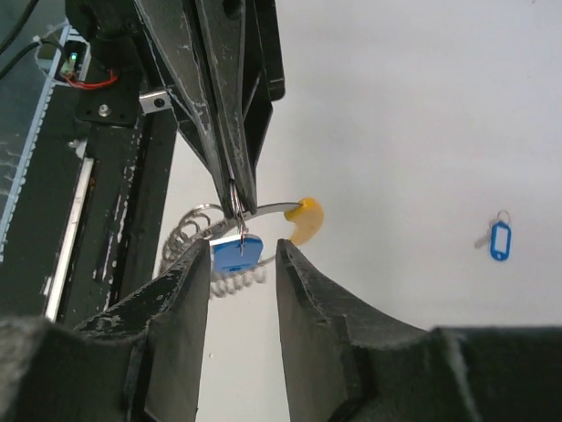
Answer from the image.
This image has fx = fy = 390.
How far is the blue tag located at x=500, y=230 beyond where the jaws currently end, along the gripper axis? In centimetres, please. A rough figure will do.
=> Approximately 19 cm.
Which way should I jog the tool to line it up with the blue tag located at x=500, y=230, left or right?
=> Right.
